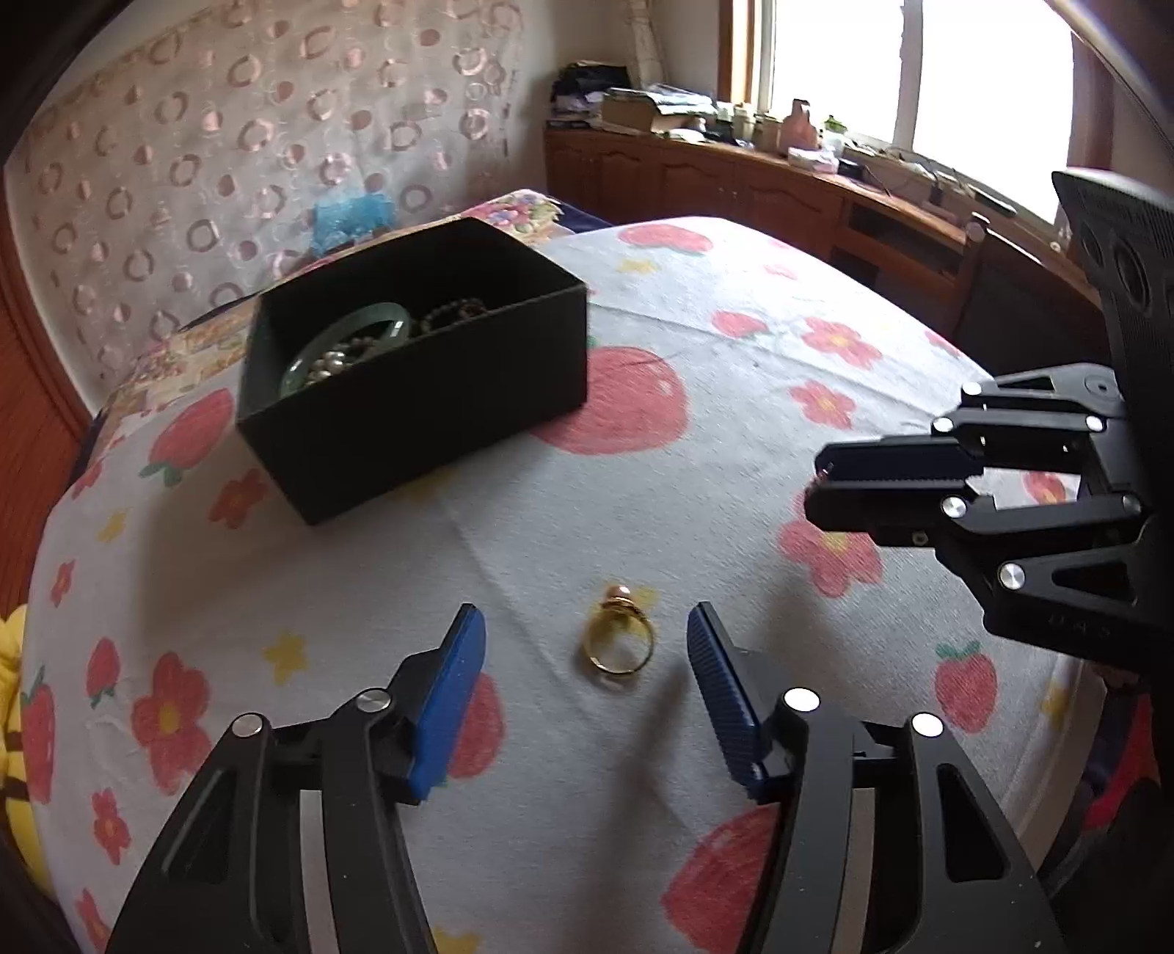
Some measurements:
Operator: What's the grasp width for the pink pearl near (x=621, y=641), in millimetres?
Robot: 21 millimetres wide.
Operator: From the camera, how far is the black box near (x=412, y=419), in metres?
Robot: Estimated at 0.145 metres.
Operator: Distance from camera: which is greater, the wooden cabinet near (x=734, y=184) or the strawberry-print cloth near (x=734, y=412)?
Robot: Looks like the wooden cabinet.
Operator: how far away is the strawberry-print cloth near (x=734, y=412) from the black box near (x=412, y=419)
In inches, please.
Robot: Straight line: 5.2 inches.
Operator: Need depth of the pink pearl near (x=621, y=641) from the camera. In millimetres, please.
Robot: It's about 127 millimetres away.
